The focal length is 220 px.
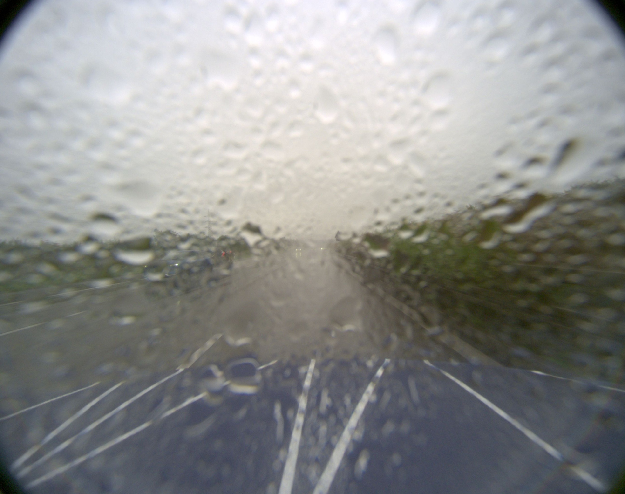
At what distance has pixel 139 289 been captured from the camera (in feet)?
32.8

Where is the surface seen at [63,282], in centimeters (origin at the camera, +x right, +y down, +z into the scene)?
(-1503, 195, 1316)

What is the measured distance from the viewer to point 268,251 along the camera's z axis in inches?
2813

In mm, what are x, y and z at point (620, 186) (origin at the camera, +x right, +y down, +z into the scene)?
(29270, -6020, 20957)

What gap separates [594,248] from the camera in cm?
314

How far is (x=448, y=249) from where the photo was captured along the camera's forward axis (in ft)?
15.0

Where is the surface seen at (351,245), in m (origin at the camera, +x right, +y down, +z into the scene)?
(3.12, -0.35, 17.99)

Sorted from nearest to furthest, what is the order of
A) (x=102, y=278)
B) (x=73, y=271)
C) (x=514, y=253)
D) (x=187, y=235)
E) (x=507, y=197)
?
(x=514, y=253) < (x=507, y=197) < (x=102, y=278) < (x=73, y=271) < (x=187, y=235)

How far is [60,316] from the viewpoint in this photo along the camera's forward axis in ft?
20.0

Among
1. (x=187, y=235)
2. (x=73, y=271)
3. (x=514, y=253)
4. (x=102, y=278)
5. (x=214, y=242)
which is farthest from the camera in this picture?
(x=214, y=242)

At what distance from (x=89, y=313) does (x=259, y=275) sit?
25.5ft

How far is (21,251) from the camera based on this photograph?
14.4 m

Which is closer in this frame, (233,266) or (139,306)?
(139,306)

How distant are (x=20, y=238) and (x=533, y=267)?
1020 inches

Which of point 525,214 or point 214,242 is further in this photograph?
point 214,242

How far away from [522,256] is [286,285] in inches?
296

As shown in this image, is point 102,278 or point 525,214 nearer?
point 525,214

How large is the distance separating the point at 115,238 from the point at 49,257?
20.8ft

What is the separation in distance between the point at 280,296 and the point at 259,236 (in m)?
66.2

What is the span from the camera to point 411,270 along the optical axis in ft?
18.3

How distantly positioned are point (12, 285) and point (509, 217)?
21.8 metres

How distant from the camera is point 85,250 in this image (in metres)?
18.4

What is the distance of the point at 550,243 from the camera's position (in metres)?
3.20
